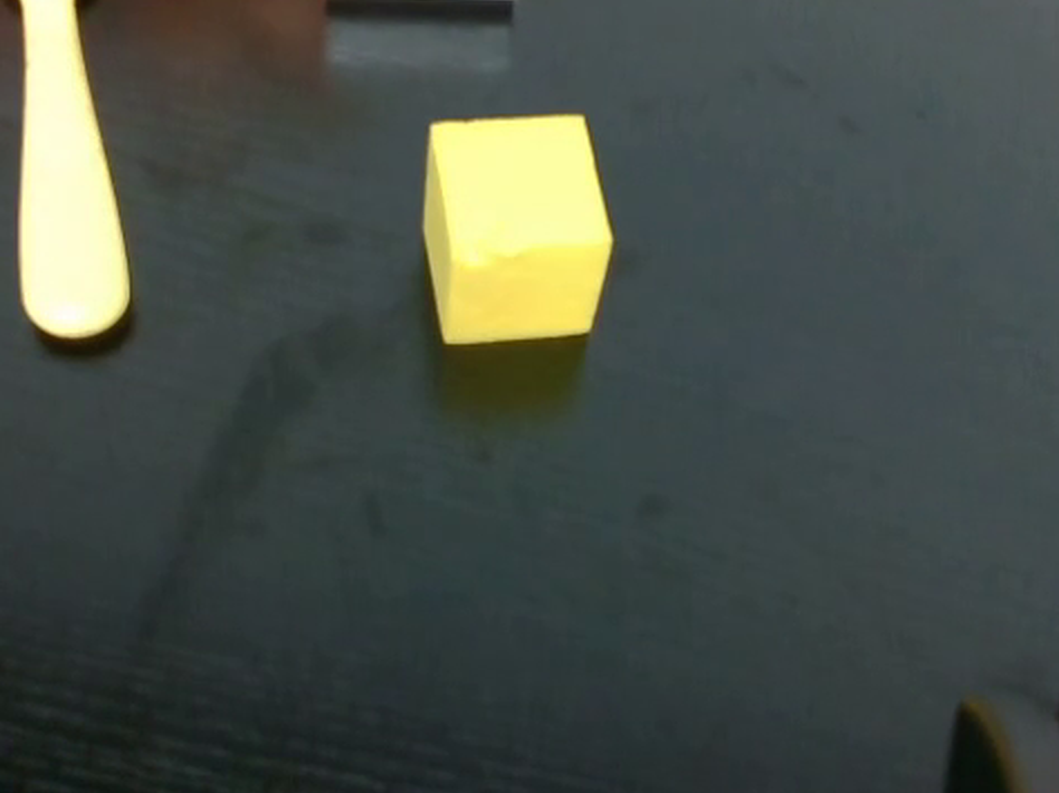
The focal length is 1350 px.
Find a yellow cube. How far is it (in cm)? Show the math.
Position in the image: (514, 224)
Endpoints: (510, 119), (524, 340)
Size in the image = √((524 − 510)² + (340 − 119)²) = 221 px
Physical size ≈ 5.0 cm
Depth = focal length × physical size ÷ size in the image = 1350 × 5.0 ÷ 221 = 30.5 cm
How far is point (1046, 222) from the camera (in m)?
0.359
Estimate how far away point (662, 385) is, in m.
0.319
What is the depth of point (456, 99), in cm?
35.5
